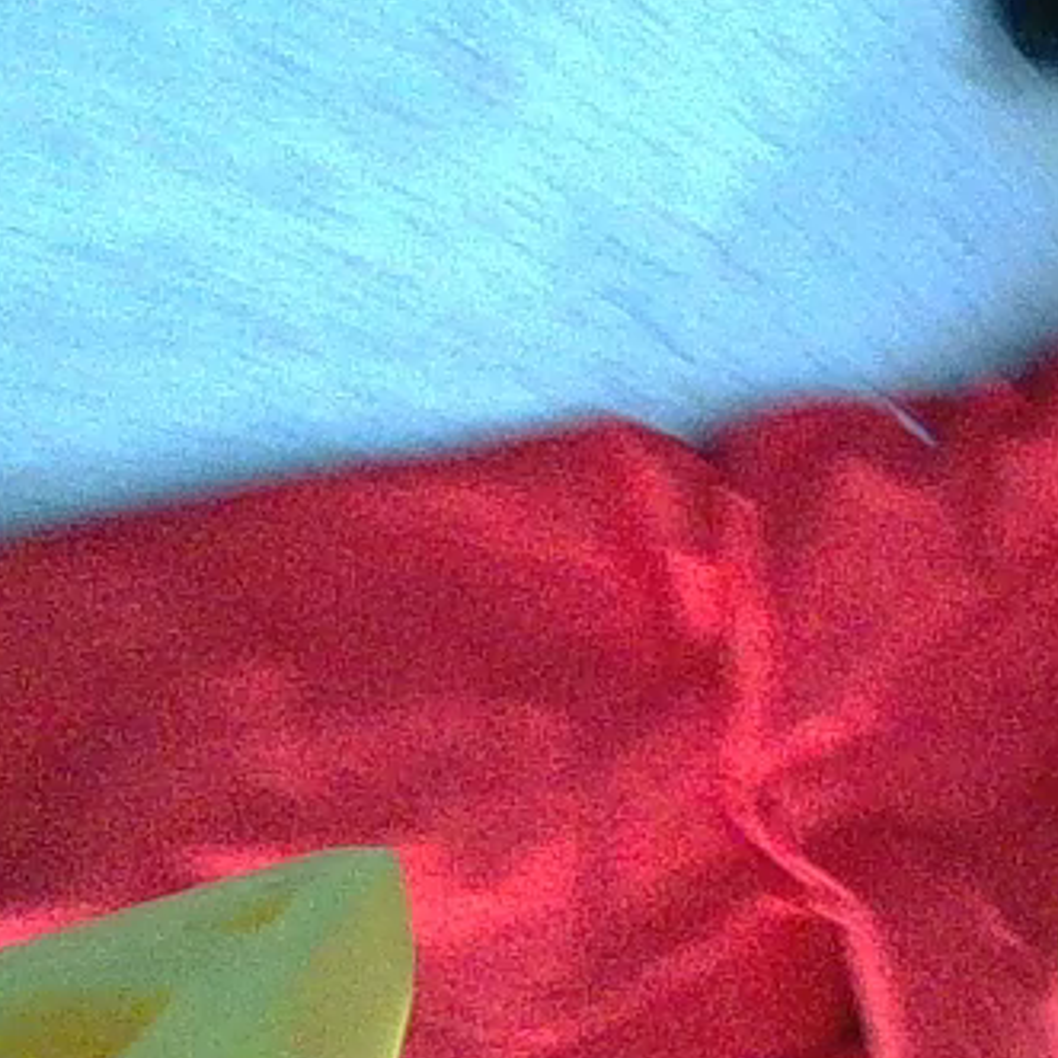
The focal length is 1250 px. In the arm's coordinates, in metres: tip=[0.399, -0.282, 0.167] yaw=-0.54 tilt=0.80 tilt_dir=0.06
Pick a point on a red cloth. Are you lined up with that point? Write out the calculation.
Red cloth: pixel (736, 739)
Where the gripper would land, going straight down: (186, 634)
Offset right in the picture ≈ 0.111 m
Offset up in the picture ≈ -0.035 m
Picture right, in the arm's axes = (cos(yaw), sin(yaw)) = (cos(-0.54), sin(-0.54)) = (0.858, -0.514)
Picture up, in the arm's axes = (-sin(yaw), cos(yaw)) = (0.514, 0.858)
Move = offset right × picture right + offset up × picture up = 0.111 × (0.858, -0.514) + (-0.035) × (0.514, 0.858) = (0.077, -0.087) m
Target = tip + move = (0.399, -0.282) + (0.077, -0.087) = (0.476, -0.369) m
Length of the move = √(0.077² + (-0.087)²) = 0.116 m
Lined up (within 0.02 m)? 0.116 ≥ 0.02, so no
